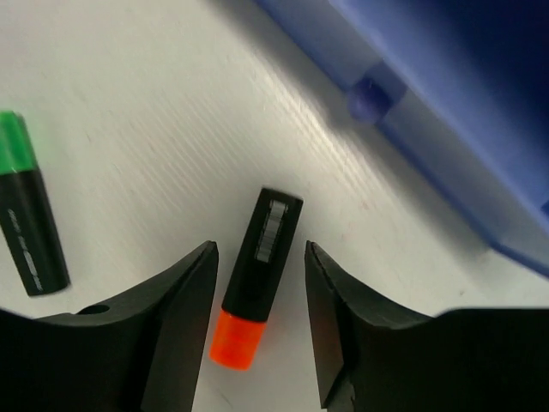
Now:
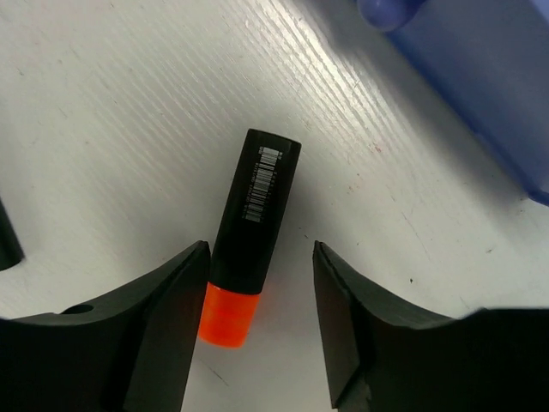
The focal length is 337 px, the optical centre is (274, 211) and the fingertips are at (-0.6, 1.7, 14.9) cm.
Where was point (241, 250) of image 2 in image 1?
[251, 284]
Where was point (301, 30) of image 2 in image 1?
[305, 114]
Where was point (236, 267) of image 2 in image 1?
[246, 298]
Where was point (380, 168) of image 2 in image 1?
[367, 221]
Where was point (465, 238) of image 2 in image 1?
[440, 281]
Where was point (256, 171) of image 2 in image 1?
[266, 220]
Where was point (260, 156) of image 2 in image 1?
[270, 209]
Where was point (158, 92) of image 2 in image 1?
[192, 155]
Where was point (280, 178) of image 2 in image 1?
[286, 227]
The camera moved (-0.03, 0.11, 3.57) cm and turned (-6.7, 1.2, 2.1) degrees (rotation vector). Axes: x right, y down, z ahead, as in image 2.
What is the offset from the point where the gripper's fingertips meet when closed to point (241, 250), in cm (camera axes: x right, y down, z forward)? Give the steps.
In image 1: (251, 284)
Lens distortion: small
Corrected for the turn = (251, 284) rotated by (6.7, -1.2, -2.1) degrees = (246, 245)
Shift in x = 246 - 241 = 5 px, too small to triangulate
Depth by eye ≈ 15.0 cm
Right of the camera = (x - centre x) * depth / focal length = (241 - 274) * 15.0 / 337 = -1.5 cm
Down from the camera = (y - centre y) * depth / focal length = (250 - 211) * 15.0 / 337 = 1.7 cm
From the fingertips = (right, down, depth) - fingertips = (-1.5, 1.7, 15.0) - (-0.6, 1.7, 14.9) = (-0.9, 0.0, 0.1) cm
If I closed now, would that point be between the fingertips? yes
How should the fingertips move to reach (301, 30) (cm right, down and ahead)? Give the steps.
In image 1: (305, 114)
Lens distortion: small
Corrected for the turn = (305, 114) rotated by (6.7, -1.2, -2.1) degrees = (295, 69)
Shift in y = 69 - 30 = 39 px
Pixels from centre = 69 - 211 = -142 px
Depth = (focal length * move down - pixels from centre * move ahead) / shift = (337 * 0.11 - (-142) * 3.57) / 39 = (37.07 - (-506.94)) / 39 = 544.01 / 39 = 13.9 cm
Right of the camera = (x - centre x) * depth / focal length = (301 - 274) * 13.9 / 337 = 1.1 cm
Down from the camera = (y - centre y) * depth / focal length = (30 - 211) * 13.9 / 337 = -7.5 cm
From the fingertips = (right, down, depth) - fingertips = (1.1, -7.5, 13.9) - (-0.6, 1.7, 14.9) = (1.7, -9.2, -1.0) cm
If I closed now, would that point be between the fingertips? no
